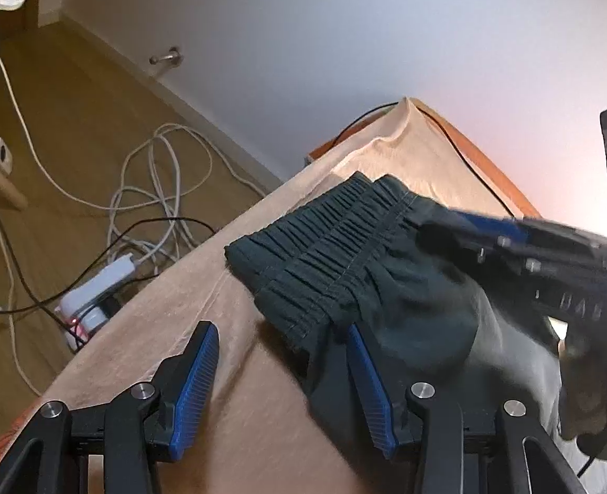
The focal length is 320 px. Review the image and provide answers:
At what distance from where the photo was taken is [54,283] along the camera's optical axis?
1.240 ft

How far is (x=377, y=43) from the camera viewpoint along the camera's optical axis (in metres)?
0.39

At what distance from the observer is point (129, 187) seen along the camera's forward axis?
514mm

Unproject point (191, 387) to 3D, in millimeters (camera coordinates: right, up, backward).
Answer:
(-30, -39, -79)

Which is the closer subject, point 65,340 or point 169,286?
point 169,286

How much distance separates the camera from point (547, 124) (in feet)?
1.06

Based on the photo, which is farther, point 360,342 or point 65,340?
point 65,340

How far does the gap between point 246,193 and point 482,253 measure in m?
0.55

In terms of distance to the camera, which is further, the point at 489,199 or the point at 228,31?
the point at 228,31

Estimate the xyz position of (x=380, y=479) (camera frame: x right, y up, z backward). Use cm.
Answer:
(3.4, -9.6, -10.6)

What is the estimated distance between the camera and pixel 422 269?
15.2 centimetres

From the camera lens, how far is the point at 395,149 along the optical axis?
0.26m

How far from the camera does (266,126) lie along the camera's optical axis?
1.911ft

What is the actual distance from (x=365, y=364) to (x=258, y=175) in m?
0.60

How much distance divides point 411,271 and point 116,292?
386 millimetres

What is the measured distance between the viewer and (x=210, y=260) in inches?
5.49

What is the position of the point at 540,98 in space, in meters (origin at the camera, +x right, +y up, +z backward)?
(0.322, 0.195, -0.310)

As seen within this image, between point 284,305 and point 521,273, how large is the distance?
0.344 feet

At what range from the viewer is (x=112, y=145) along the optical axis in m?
0.55

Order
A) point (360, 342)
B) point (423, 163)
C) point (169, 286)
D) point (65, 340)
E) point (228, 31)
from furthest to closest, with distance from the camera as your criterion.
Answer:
point (228, 31) > point (65, 340) > point (423, 163) > point (169, 286) > point (360, 342)

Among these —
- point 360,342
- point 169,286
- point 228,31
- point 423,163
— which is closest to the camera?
point 360,342

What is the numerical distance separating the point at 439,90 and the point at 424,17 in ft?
0.36
